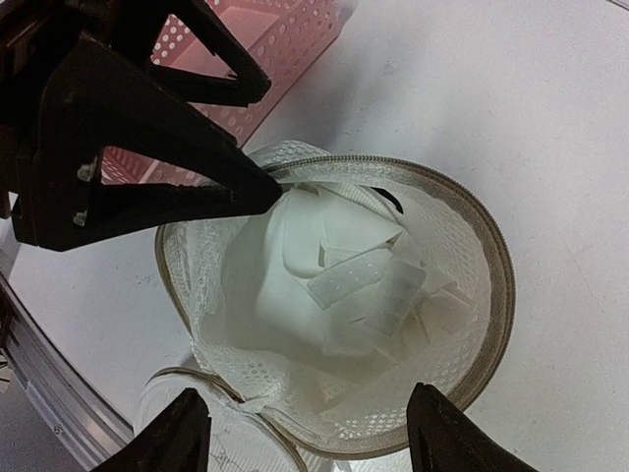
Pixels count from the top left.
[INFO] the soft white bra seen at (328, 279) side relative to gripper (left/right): right
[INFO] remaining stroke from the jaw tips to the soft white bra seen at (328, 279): 8 cm
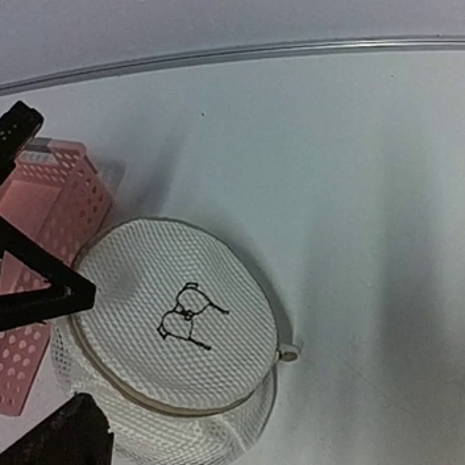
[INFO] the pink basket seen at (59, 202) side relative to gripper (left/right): left
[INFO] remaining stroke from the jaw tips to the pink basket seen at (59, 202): 29 cm
